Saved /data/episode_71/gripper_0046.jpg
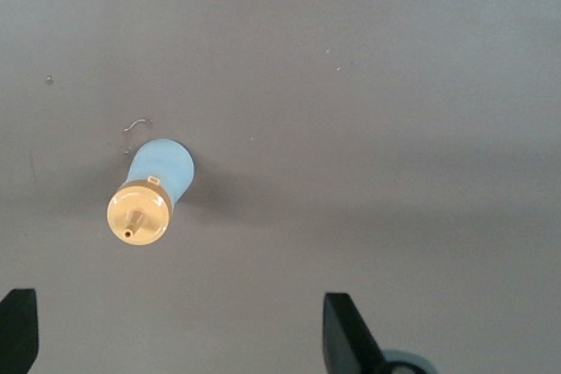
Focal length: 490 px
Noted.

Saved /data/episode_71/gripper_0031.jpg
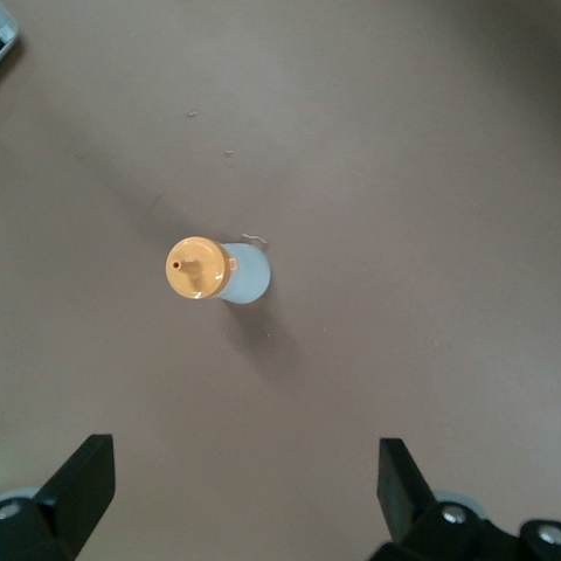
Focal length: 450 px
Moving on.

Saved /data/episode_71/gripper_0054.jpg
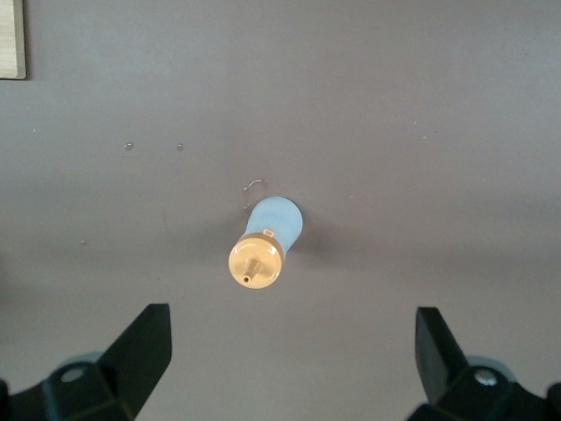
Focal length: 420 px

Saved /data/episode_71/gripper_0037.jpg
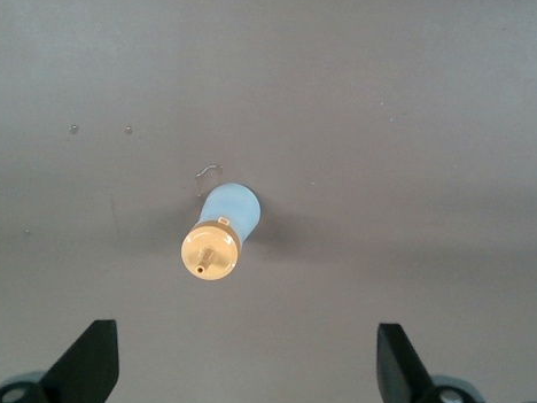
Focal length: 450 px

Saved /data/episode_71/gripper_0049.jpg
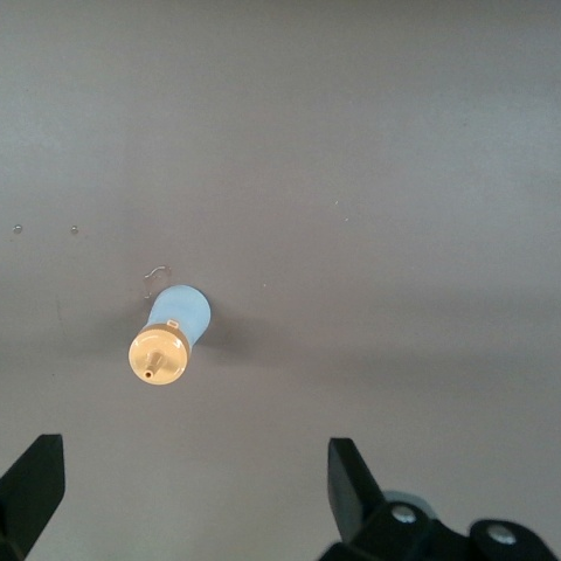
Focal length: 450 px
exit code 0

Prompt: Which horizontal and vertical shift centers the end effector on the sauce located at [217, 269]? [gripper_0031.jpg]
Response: Left: 3.9 centimeters and up: 4.6 centimeters

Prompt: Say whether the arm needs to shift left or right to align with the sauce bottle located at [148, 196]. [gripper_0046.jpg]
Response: Left

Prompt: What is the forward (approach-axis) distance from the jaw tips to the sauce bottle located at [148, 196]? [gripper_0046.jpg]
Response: Roughly 24.4 centimeters

